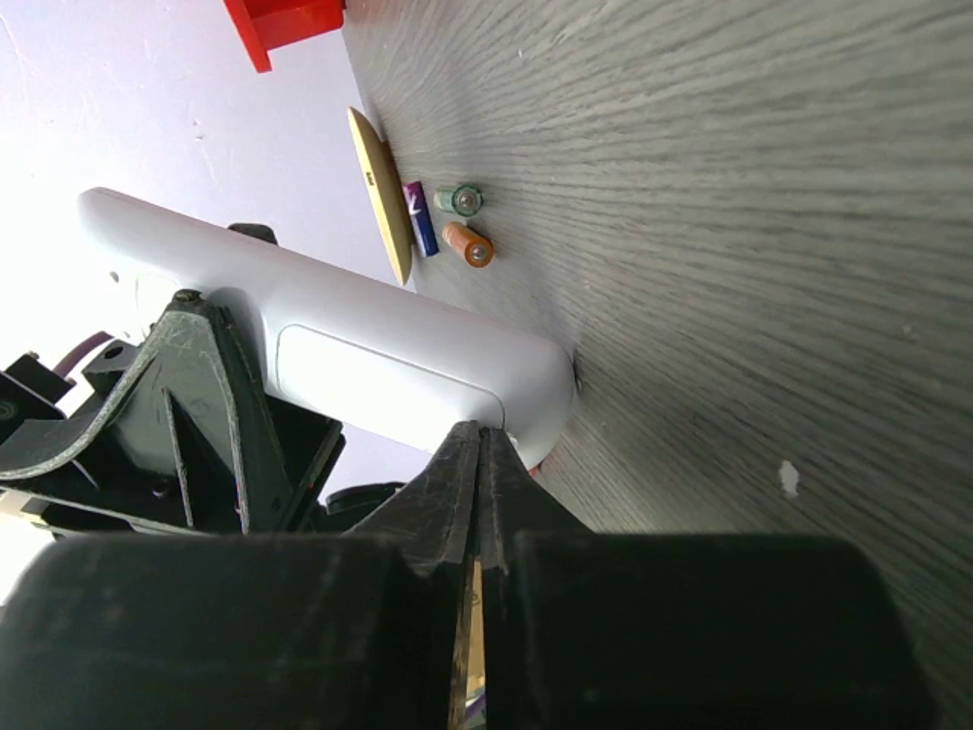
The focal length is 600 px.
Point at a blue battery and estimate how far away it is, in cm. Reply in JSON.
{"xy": [423, 228], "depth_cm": 33.9}
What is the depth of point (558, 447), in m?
0.20
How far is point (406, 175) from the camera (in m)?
0.39
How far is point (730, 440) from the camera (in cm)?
8.7
